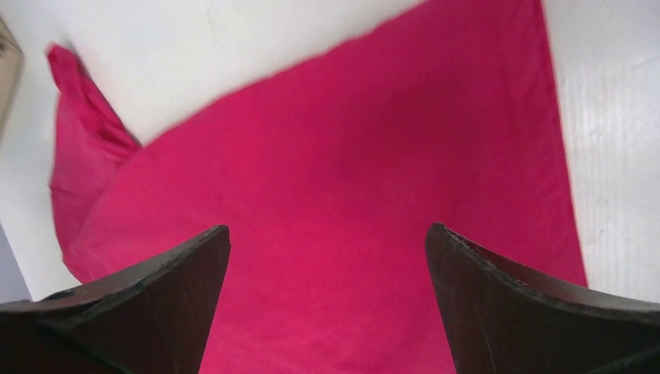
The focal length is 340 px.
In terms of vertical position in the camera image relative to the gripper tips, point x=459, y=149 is further up.
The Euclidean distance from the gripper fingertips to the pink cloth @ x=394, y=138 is 11.5 centimeters.
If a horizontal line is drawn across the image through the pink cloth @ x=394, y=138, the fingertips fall below it.
